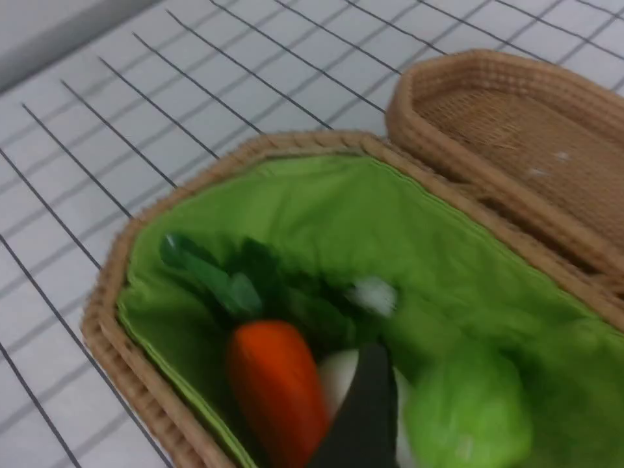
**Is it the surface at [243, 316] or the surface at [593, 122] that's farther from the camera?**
It's the surface at [593, 122].

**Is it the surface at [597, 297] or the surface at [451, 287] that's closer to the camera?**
The surface at [597, 297] sits closer.

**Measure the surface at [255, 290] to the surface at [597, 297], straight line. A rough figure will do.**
Roughly 18 cm in a straight line.

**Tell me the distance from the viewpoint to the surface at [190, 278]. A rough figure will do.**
The surface at [190, 278] sits about 33 cm away.

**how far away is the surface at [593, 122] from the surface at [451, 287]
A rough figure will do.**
Roughly 20 cm.

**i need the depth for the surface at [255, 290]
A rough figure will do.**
Estimated at 34 cm.

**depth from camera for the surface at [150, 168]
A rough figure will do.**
The surface at [150, 168] sits about 52 cm away.

